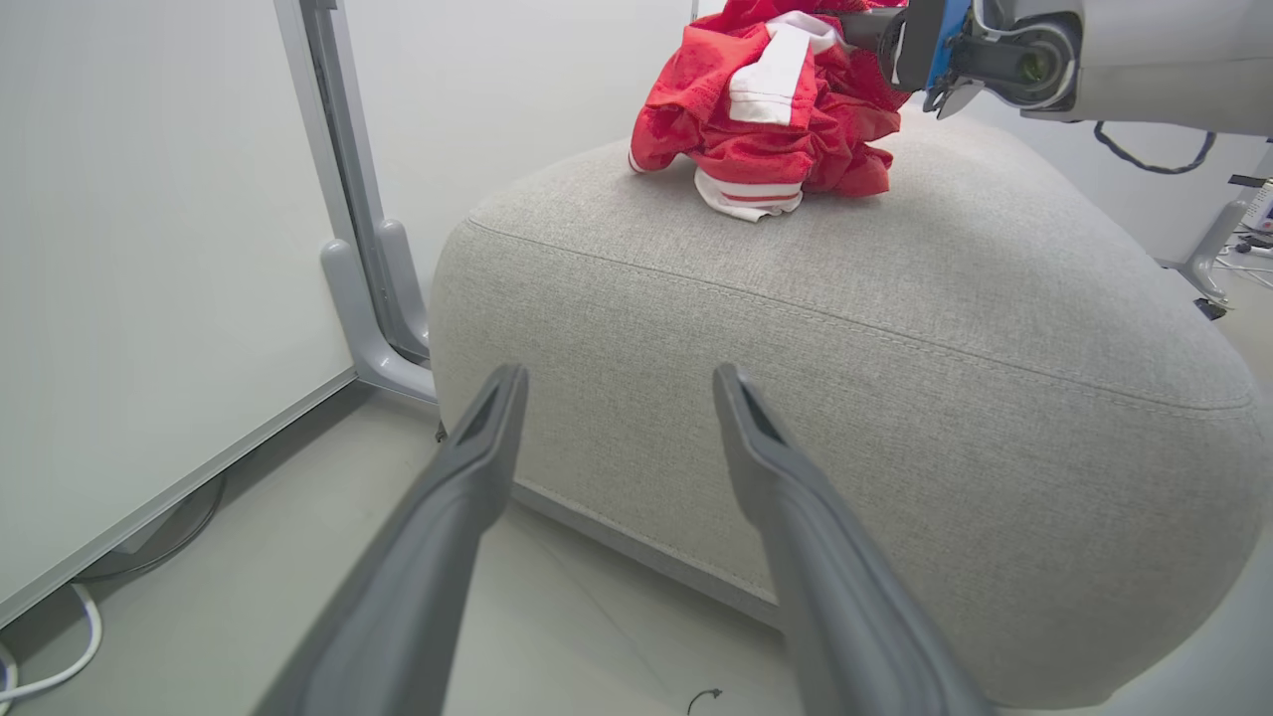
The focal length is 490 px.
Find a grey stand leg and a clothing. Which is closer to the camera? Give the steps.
Grey stand leg: at (382, 366), depth ≈ 63.8 cm
Clothing: at (771, 102), depth ≈ 27.9 cm
Compare the depths: 27.9 < 63.8
Closer to the camera: clothing
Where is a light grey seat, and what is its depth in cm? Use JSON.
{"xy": [1014, 399], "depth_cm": 23.7}
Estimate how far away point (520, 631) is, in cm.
44.4
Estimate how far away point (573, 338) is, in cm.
33.2
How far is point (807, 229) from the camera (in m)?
0.315
